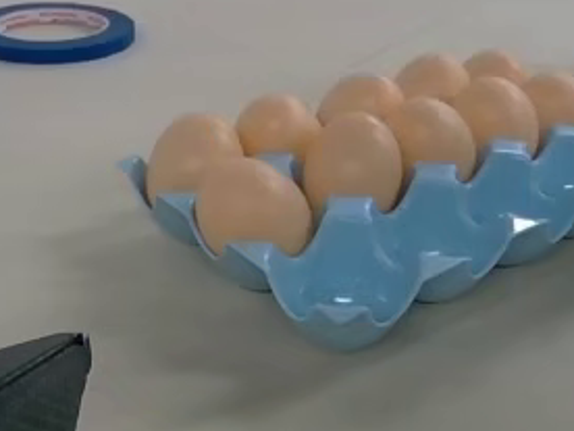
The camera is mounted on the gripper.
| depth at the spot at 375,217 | 29.1 centimetres |
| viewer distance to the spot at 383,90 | 34.7 centimetres |
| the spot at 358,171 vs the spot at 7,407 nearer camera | the spot at 7,407 |
